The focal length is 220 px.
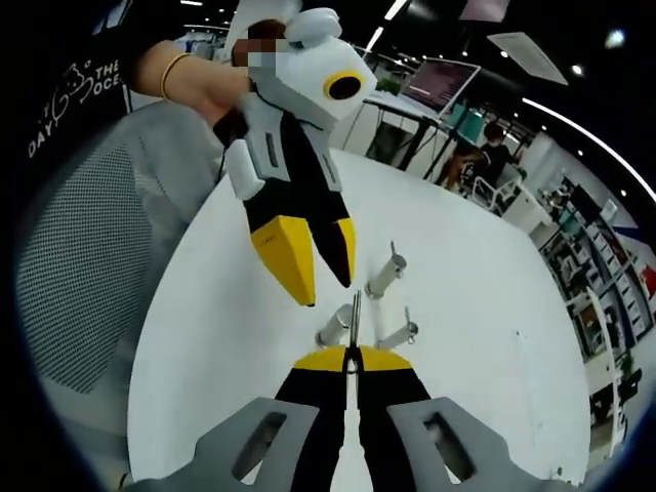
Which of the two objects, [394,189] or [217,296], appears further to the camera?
[394,189]

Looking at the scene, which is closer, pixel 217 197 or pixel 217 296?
pixel 217 296

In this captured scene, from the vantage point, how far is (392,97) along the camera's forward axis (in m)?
0.603

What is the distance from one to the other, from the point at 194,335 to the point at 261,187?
16.2cm

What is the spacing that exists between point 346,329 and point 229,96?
0.200m

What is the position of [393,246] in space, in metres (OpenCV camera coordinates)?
(0.058, -0.004, 0.243)

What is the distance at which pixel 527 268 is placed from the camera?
52.2cm

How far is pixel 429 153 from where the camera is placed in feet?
5.908

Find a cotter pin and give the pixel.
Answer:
[355, 320]

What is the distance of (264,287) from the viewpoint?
0.731 ft

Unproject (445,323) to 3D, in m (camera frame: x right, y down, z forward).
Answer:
(0.145, 0.103, 0.270)

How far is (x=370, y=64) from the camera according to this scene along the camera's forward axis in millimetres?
3176

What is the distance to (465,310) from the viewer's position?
30.1 cm

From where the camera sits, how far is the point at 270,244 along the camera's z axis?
10.3 cm

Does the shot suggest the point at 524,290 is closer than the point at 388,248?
No

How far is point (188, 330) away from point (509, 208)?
3838 mm

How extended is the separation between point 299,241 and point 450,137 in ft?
6.207

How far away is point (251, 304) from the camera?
0.204 m
